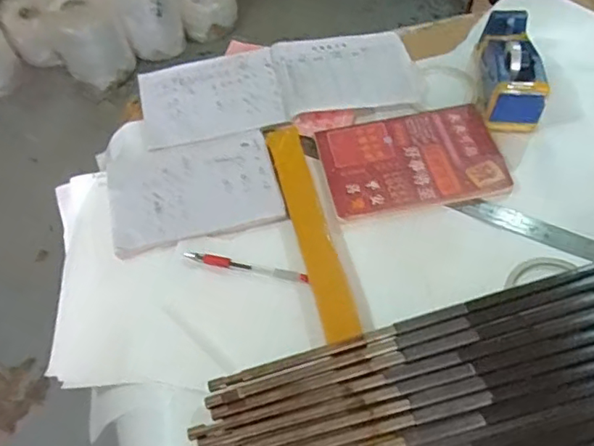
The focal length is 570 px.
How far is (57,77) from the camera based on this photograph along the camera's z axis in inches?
86.55

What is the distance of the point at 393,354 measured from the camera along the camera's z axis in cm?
51.9

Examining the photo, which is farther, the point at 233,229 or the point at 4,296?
the point at 4,296

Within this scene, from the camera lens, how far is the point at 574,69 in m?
0.74

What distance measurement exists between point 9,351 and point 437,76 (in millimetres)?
1435

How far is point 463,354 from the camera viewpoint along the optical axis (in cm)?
51.0

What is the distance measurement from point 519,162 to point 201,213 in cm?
37.5

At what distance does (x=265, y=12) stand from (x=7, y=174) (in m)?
1.45

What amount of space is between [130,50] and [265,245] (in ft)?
5.94

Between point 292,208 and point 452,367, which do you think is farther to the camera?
point 292,208

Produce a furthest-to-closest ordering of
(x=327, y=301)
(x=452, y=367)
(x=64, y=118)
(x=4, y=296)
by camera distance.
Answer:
(x=64, y=118), (x=4, y=296), (x=327, y=301), (x=452, y=367)

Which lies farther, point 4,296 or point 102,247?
point 4,296

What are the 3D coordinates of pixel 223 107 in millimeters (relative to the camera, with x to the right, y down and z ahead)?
(-94, -146, 720)

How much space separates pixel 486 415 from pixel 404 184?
26.9 cm

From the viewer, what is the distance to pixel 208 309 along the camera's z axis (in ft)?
1.91

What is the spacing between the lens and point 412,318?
54.1cm

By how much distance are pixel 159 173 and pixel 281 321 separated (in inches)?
9.28

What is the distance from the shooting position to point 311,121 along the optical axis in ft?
2.33

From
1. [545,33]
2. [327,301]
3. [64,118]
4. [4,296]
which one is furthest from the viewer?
[64,118]

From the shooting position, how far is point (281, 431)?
0.49 m

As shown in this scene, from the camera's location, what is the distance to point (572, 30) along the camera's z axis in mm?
775

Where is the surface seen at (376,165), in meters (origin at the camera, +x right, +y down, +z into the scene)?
(0.094, -0.067, 0.667)

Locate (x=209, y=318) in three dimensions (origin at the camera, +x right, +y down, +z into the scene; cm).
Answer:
(-8.9, 9.7, 57.7)
